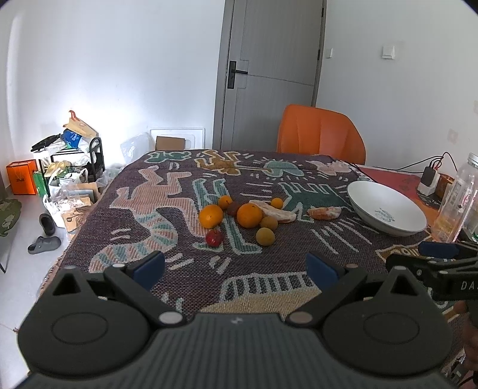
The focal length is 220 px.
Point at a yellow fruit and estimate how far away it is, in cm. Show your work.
Pixel: (211, 215)
Edges: (200, 223), (221, 209)
Size in the image = sqrt((221 - 200)^2 + (223 - 209)^2) = 25 px
Real size ≈ 3.9 cm
Depth = focal length * real size / size in the image = 220 * 3.9 / 25 = 34.3 cm
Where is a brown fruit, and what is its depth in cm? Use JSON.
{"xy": [269, 222], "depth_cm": 34.6}
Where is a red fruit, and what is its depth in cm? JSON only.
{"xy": [214, 237], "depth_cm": 30.6}
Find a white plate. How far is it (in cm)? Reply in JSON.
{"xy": [382, 207], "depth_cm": 45.2}
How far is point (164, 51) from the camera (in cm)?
140.7
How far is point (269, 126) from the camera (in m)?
1.861
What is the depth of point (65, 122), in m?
1.490
